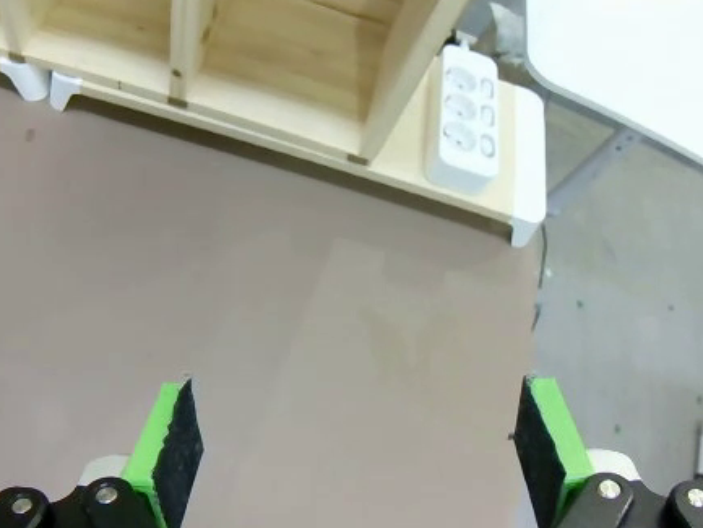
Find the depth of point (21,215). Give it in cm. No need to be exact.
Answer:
Looks like 52 centimetres.
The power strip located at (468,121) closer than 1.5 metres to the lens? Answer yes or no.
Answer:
Yes.
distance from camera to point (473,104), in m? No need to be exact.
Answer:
Roughly 0.62 metres from the viewpoint.
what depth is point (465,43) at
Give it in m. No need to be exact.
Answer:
Roughly 2.12 metres from the viewpoint.
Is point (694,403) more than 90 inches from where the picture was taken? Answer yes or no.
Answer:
No.
